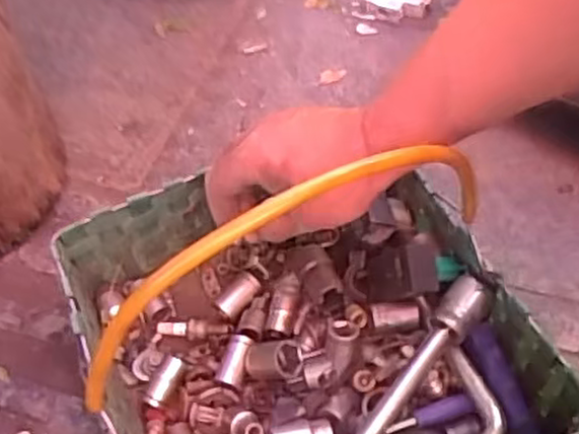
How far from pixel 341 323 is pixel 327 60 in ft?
1.173

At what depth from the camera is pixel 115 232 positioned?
59.0 cm

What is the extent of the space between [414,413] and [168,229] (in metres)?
0.249

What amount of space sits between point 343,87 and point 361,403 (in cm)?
37.1

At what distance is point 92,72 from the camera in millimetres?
813

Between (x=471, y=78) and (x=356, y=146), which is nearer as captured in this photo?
(x=471, y=78)

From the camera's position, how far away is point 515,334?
1.716 ft

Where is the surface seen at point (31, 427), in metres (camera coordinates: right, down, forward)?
(-0.201, 0.164, 0.587)

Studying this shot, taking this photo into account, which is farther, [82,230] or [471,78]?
[82,230]

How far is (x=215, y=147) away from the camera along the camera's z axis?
750 mm

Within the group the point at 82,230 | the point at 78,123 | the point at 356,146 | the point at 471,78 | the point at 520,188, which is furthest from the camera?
the point at 78,123

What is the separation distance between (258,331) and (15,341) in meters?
0.207

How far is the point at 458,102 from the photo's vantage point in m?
0.432

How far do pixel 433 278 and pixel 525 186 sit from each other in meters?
0.216

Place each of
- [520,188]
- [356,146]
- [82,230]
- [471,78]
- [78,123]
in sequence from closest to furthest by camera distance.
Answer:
[471,78], [356,146], [82,230], [520,188], [78,123]

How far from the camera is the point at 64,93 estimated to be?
0.803m

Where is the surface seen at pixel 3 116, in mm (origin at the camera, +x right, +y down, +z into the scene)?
(-223, -79, 587)

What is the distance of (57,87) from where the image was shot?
2.667 feet

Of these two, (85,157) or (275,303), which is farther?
(85,157)

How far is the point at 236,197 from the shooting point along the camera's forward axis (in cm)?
54.9

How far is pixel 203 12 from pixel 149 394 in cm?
47.6

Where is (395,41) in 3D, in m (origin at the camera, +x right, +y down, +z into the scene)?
(0.118, -0.195, 0.821)

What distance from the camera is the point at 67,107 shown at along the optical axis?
784 mm
